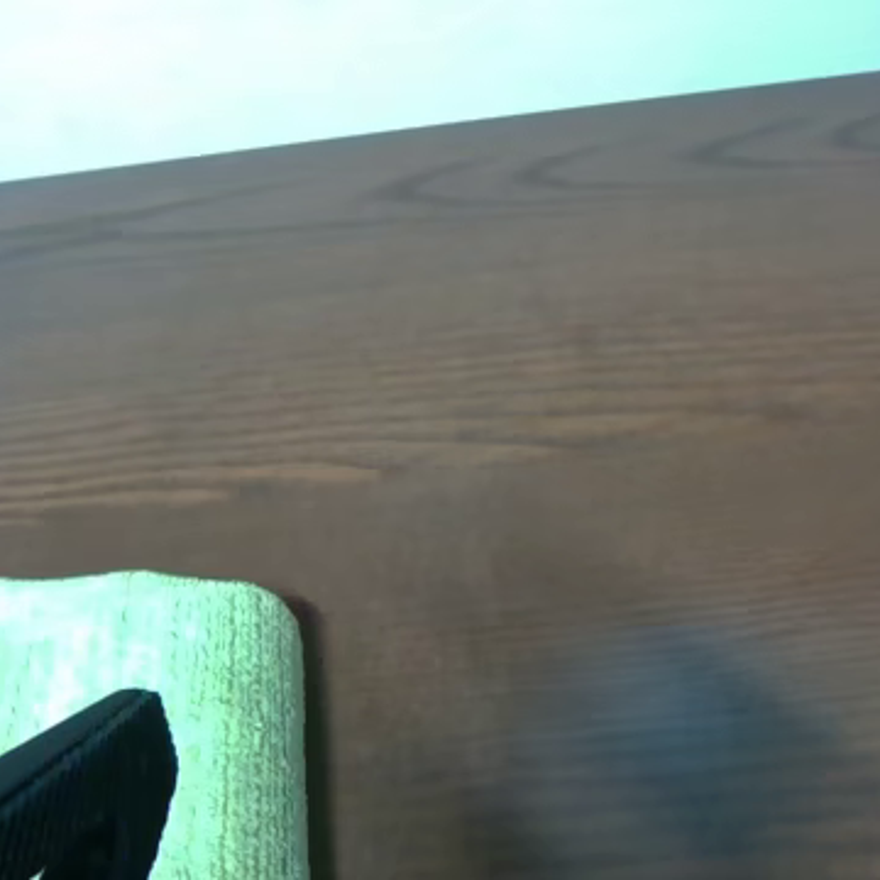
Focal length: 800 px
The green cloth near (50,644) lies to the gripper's left.
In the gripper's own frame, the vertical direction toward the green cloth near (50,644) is down.
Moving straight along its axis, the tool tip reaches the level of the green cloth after 11.2 cm.
